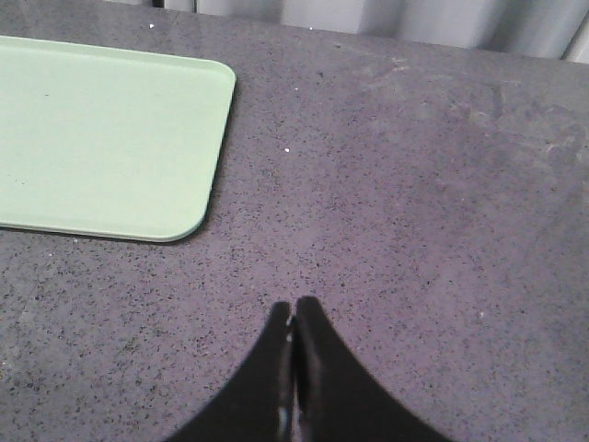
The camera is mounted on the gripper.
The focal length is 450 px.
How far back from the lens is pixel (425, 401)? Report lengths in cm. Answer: 31.7 centimetres.
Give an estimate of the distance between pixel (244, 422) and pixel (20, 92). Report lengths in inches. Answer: About 20.8 inches, straight-line.
